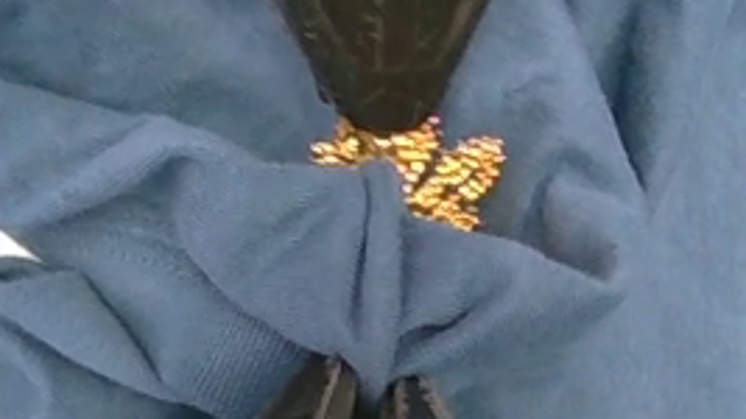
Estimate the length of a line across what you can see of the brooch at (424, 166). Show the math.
Physical size ≈ 2.3 cm
Edge pixels: (336, 137), (492, 189)
Size in the image = √((492 − 336)² + (189 − 137)²) = 164 px
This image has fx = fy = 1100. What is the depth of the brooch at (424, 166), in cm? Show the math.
Depth = focal length × physical size ÷ size in the image = 1100 × 2.3 ÷ 164 = 15.4 cm
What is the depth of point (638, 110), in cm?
18.2
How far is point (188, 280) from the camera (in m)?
0.15
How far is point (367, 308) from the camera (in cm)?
13.1
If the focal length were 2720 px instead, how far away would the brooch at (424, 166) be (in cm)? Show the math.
Depth = focal length × physical size ÷ size in the image = 2720 × 2.3 ÷ 164 = 38.1 cm
